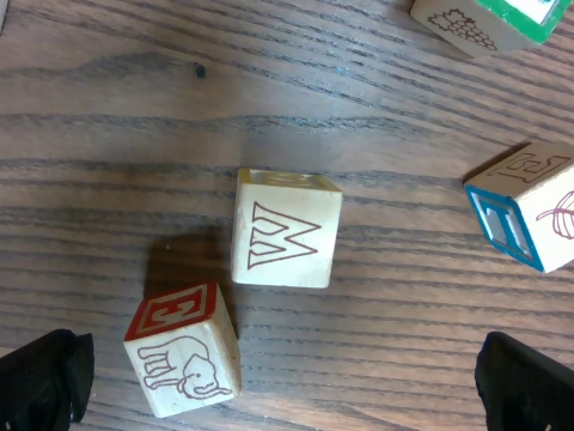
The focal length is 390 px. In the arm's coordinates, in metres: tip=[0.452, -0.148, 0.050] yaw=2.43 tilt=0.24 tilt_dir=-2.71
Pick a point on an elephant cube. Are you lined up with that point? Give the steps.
Elephant cube: pixel (183, 350)
Where the gripper would land: (253, 271)
Offset right in the image ≈ -0.024 m
Offset up in the image ≈ -0.014 m
Image right, in the arm's axes = (cos(yaw), sin(yaw)) = (cos(2.43), sin(2.43)) = (-0.757, 0.653)
Image up, in the arm's axes = (-sin(yaw), cos(yaw)) = (-0.653, -0.757)
Move = offset right × image right + offset up × image up = -0.024 × (-0.757, 0.653) + (-0.014) × (-0.653, -0.757) = (0.027, -0.005) m
Target = tip + move = (0.452, -0.148) + (0.027, -0.005) = (0.479, -0.153) m
Distance to move = √(0.027² + (-0.005)²) = 0.027 m
Lined up (within 0.02 m)? 0.027 ≥ 0.02, so no
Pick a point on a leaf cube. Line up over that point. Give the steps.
Leaf cube: pixel (544, 206)
Where the gripper would land: (253, 271)
Offset right in the image ≈ 0.087 m
Offset up in the image ≈ 0.032 m
Image right, in the arm's axes = (cos(yaw), sin(yaw)) = (cos(2.43), sin(2.43)) = (-0.757, 0.653)
Image up, in the arm's axes = (-sin(yaw), cos(yaw)) = (-0.653, -0.757)
Move = offset right × image right + offset up × image up = 0.087 × (-0.757, 0.653) + 0.032 × (-0.653, -0.757) = (-0.087, 0.033) m
Target = tip + move = (0.452, -0.148) + (-0.087, 0.033) = (0.365, -0.115) m
Distance to move = √((-0.087)² + 0.033²) = 0.093 m
Lined up before the move (within 0.02 m)? 0.093 ≥ 0.02, so no
